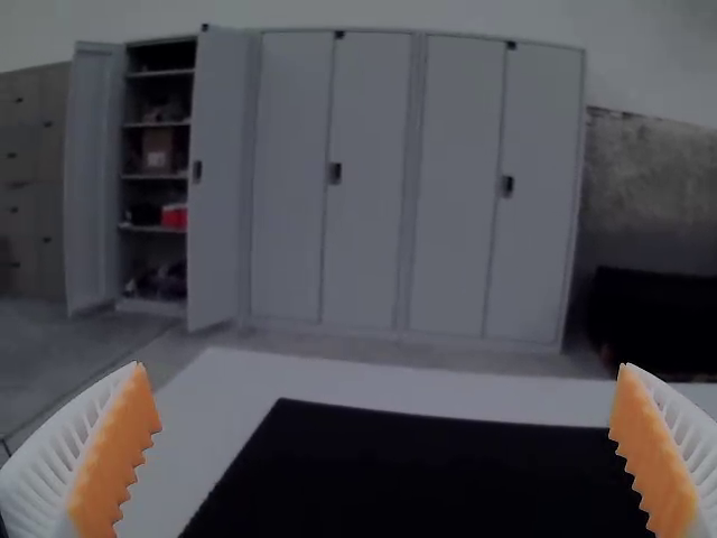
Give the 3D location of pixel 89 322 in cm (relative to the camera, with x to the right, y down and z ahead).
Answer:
(-196.9, 27.5, 358.0)

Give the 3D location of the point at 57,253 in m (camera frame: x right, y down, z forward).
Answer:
(-2.360, -0.185, 3.774)

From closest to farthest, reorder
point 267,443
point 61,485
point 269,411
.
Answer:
1. point 61,485
2. point 267,443
3. point 269,411

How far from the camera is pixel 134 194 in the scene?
12.772 ft

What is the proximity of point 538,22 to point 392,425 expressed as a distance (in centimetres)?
333.0

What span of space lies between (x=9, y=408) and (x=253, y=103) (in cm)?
226.3

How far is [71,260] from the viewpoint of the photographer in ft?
11.115

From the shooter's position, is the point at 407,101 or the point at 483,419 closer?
the point at 483,419

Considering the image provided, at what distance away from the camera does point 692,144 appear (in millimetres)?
3572

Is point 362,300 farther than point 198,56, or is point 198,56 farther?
point 362,300

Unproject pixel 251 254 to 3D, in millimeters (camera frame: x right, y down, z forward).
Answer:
(-847, -152, 3681)

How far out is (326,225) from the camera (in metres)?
3.591

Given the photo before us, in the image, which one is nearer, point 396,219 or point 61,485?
point 61,485

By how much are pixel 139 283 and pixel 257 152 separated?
138.0 cm

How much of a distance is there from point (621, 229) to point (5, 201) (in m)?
4.426

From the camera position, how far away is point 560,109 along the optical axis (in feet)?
10.806

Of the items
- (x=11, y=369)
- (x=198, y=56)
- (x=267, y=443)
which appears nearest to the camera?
(x=267, y=443)

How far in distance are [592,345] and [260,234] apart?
7.151ft

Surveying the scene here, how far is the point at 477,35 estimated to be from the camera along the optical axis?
3.279 meters

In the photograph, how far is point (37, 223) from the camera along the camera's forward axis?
147.61 inches

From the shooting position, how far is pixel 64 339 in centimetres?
321.2

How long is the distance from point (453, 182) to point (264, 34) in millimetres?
1453

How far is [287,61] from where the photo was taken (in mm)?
3416
